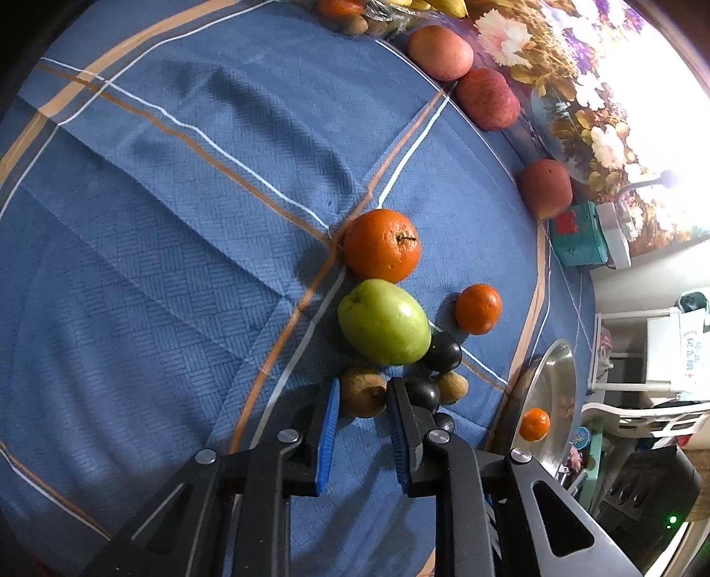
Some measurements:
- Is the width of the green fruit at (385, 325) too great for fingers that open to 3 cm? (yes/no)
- Yes
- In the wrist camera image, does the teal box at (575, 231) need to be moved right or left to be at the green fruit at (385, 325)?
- Left
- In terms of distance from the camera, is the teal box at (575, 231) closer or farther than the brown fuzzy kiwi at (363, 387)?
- Farther
